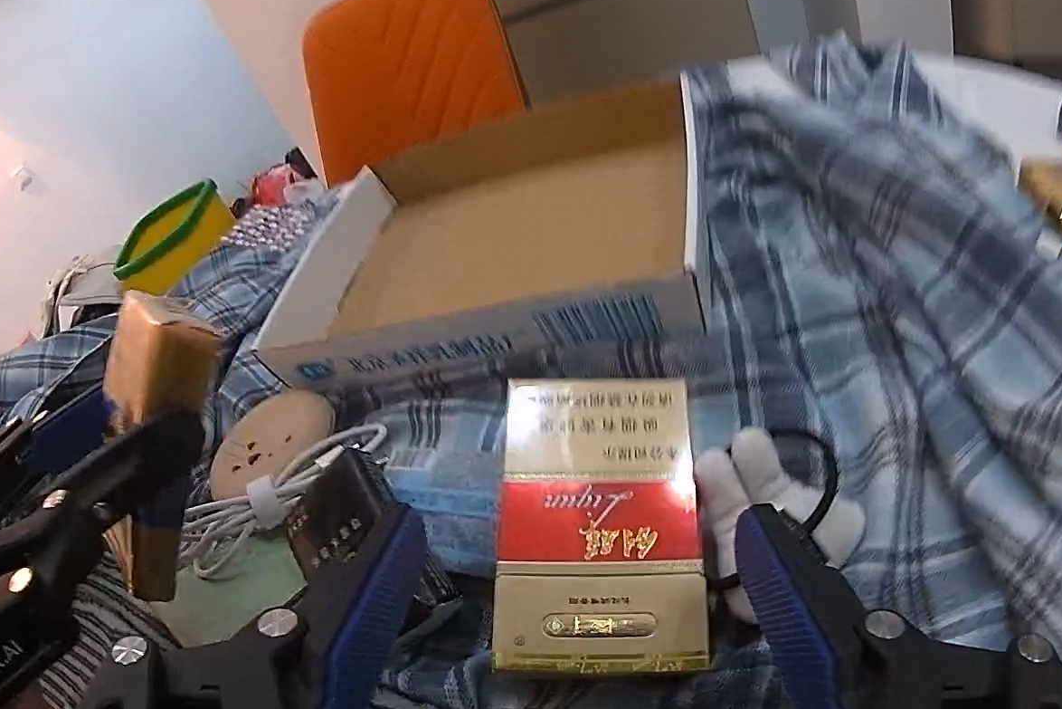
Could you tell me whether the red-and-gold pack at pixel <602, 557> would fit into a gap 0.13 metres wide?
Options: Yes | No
Yes
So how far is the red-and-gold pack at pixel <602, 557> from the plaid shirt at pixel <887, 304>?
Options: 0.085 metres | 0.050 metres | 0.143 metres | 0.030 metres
0.143 metres
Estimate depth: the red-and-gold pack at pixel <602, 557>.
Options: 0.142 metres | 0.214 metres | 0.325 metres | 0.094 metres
0.142 metres
